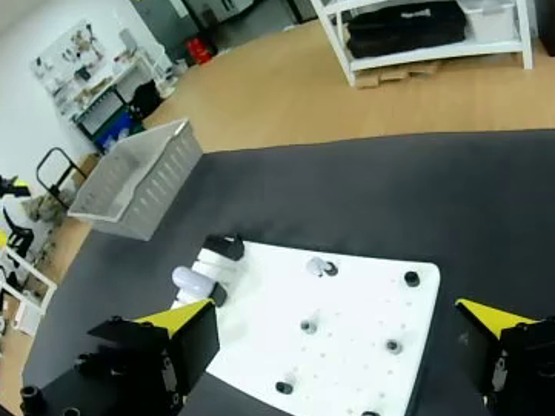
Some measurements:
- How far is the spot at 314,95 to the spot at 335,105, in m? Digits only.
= 0.269
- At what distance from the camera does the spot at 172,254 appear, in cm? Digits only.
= 47.9
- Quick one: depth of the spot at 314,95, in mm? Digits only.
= 2175
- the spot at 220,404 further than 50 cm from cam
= No.
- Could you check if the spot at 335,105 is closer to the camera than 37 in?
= No.
